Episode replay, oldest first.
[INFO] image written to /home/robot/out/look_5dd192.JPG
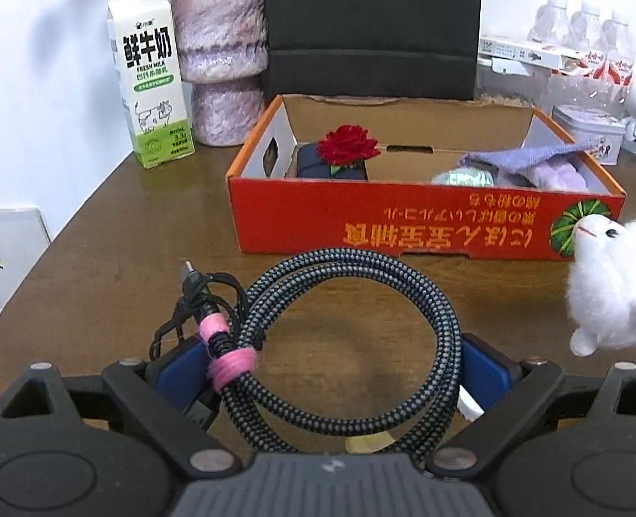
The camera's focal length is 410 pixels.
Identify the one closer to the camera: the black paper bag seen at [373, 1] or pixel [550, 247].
pixel [550, 247]
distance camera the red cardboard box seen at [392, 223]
approx. 12.0 inches
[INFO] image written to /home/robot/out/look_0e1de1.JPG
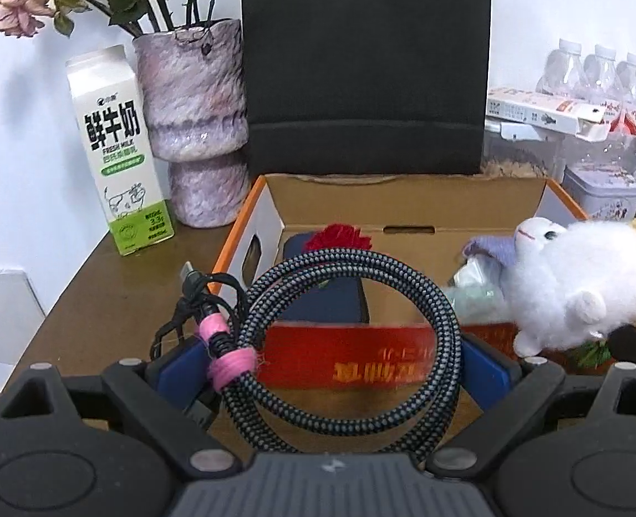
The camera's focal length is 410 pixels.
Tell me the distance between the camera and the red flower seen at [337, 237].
approx. 13.3 inches
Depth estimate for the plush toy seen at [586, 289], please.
approx. 5.3 inches
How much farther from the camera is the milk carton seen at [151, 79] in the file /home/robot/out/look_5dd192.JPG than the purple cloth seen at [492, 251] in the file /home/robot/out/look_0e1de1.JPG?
3.2 inches
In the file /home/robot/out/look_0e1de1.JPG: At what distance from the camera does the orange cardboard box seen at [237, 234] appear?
approx. 13.4 inches
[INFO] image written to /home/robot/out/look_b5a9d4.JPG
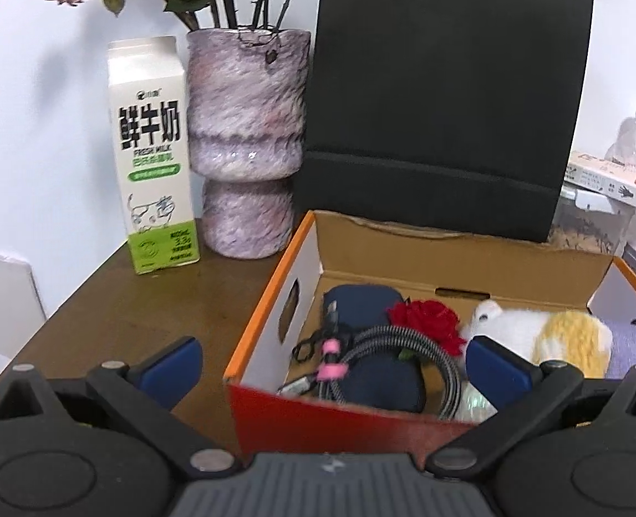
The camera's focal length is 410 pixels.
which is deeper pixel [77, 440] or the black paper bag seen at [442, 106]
the black paper bag seen at [442, 106]
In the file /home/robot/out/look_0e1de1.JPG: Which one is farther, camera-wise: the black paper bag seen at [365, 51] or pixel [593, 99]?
pixel [593, 99]
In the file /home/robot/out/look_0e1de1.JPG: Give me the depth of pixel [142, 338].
approx. 13.4 inches
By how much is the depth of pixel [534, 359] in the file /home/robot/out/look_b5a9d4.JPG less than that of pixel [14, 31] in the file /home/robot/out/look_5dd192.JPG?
10.4 inches
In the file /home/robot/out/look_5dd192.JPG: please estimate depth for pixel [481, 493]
approx. 2.1 inches
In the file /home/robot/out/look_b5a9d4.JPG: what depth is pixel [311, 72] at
approx. 13.4 inches
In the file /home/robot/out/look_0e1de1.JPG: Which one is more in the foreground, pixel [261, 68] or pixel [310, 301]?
pixel [310, 301]
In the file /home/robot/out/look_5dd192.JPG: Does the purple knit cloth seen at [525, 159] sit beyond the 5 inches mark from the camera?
yes
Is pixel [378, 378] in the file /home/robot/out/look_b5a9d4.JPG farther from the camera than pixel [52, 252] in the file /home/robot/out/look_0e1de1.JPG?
no
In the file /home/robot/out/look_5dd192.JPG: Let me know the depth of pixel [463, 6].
approx. 15.4 inches
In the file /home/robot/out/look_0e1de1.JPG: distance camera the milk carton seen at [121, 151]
approx. 15.6 inches
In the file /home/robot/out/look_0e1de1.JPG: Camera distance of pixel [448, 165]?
approx. 16.7 inches
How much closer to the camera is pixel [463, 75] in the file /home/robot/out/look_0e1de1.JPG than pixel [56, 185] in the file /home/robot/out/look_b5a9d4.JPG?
7.9 inches
